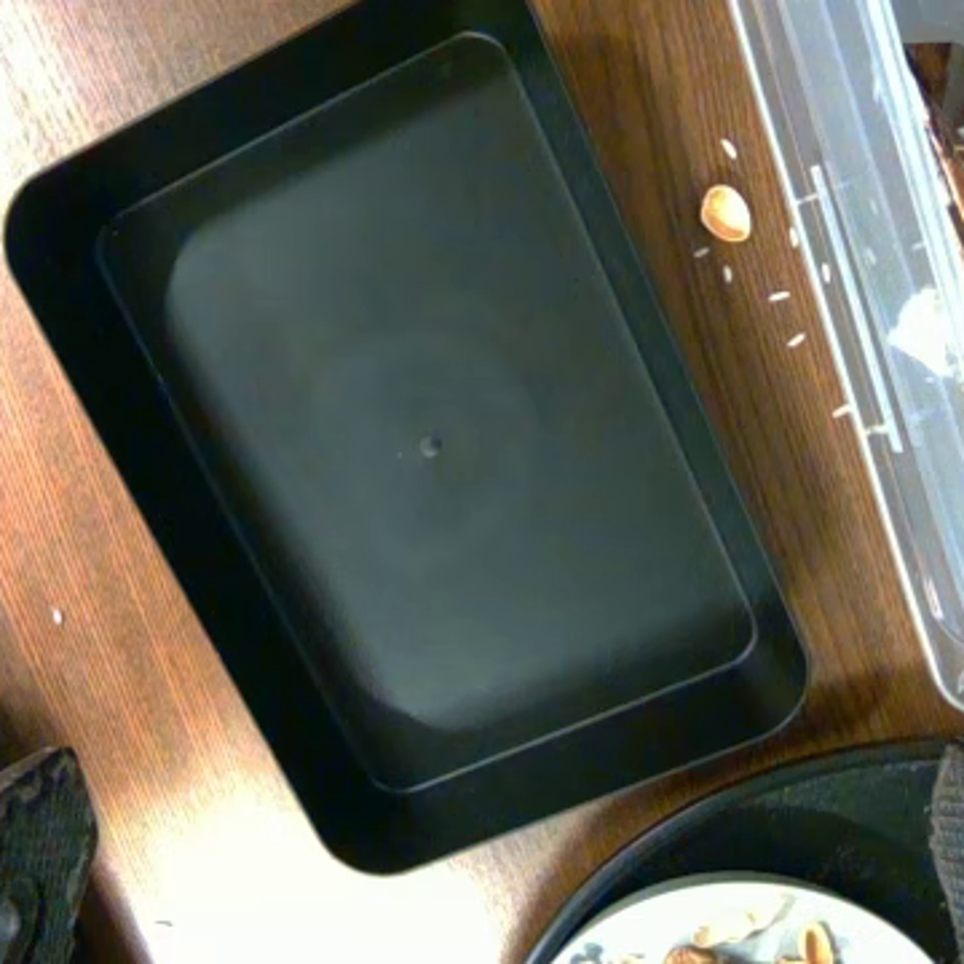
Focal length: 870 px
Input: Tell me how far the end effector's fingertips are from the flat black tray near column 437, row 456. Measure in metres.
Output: 0.236 m
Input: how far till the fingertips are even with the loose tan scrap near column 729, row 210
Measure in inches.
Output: 9.6 in
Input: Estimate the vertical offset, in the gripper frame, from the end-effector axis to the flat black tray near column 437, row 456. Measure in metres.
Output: down 0.062 m
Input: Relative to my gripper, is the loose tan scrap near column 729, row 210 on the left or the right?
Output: right
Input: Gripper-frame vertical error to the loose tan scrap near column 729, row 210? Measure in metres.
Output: up 0.025 m
